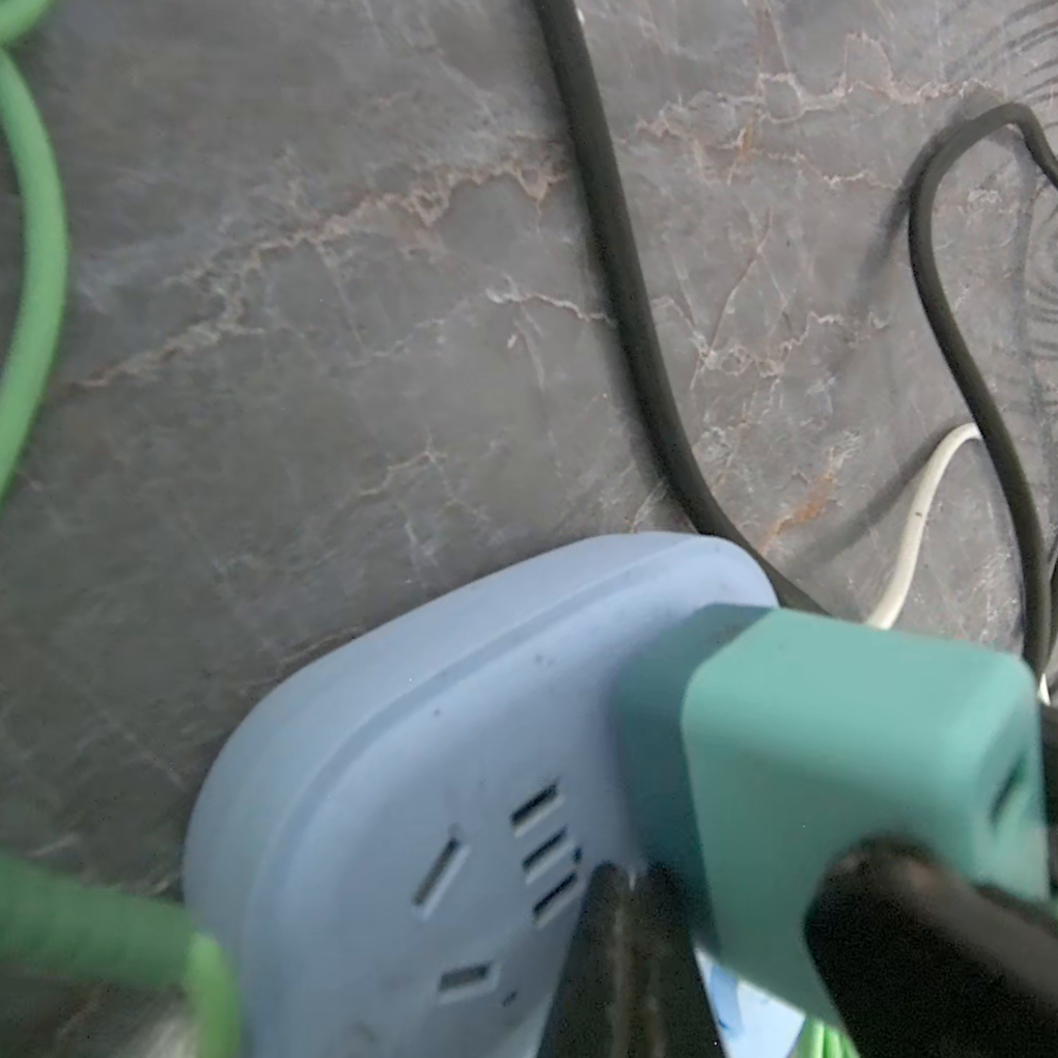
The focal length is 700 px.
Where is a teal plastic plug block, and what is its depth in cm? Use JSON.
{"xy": [807, 734], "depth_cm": 7.4}
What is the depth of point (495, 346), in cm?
12.2
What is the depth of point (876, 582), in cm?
21.7
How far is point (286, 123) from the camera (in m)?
0.099
